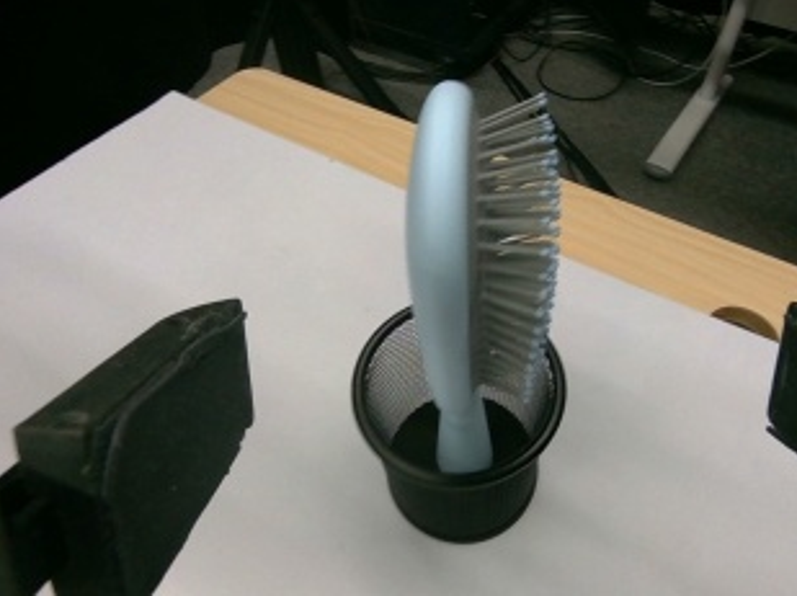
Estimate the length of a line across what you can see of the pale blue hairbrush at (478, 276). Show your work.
Physical size: about 3.8 cm
Edge pixels: (411, 276), (553, 276)
Size in pixels = 553 - 411 = 142 px
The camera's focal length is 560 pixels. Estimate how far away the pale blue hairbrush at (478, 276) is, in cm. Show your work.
Depth = focal length * physical size / size in pixels = 560 * 3.8 / 142 = 15.0 cm
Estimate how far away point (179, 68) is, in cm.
138.7
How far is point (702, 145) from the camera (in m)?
1.480
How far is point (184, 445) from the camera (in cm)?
7.1
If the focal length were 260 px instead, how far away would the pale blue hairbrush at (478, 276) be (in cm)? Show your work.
Depth = focal length * physical size / size in pixels = 260 * 3.8 / 142 = 7.0 cm
